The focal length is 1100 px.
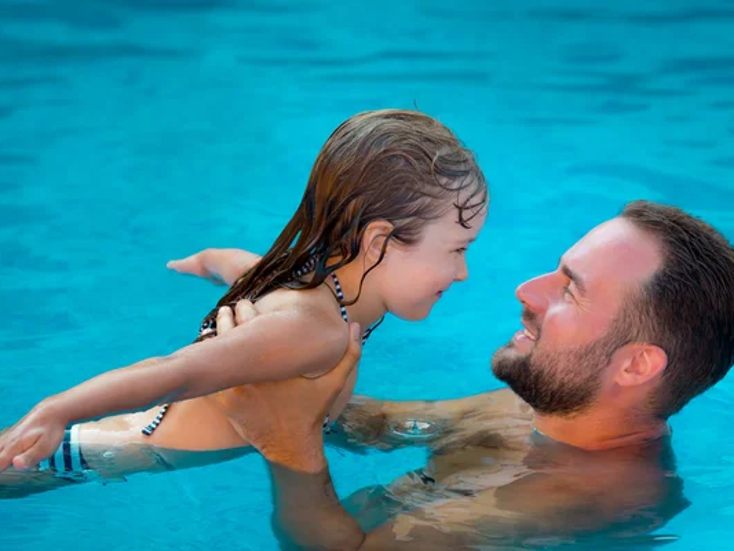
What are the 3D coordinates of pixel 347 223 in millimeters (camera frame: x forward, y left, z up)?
(3292, 58, 155)

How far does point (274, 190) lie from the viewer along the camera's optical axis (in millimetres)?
5938

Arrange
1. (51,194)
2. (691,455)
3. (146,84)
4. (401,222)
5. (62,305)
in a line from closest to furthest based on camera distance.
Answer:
(401,222)
(691,455)
(62,305)
(51,194)
(146,84)

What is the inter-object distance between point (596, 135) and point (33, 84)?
11.4 ft

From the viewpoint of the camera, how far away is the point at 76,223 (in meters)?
5.46

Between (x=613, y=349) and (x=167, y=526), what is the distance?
151 cm

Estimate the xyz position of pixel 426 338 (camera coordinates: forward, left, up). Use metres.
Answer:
(4.85, -0.26, -0.28)

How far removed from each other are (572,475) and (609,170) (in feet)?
10.6

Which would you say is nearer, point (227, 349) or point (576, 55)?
point (227, 349)

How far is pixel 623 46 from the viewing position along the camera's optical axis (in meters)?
7.57

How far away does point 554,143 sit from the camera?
6.44m

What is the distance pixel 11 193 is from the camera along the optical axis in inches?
223

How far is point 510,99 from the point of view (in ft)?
22.8

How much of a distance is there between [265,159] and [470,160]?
118 inches

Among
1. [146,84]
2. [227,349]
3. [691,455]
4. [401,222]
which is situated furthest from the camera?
[146,84]

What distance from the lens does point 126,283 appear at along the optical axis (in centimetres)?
506

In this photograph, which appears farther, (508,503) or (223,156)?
(223,156)

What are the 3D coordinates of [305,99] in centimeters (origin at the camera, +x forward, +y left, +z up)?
(682, 39, 109)

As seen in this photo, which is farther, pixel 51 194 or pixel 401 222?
pixel 51 194

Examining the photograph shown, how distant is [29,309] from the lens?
4753 millimetres

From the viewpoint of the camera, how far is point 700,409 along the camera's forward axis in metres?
4.27

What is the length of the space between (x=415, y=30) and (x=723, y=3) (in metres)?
2.31

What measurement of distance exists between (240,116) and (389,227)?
11.6 ft
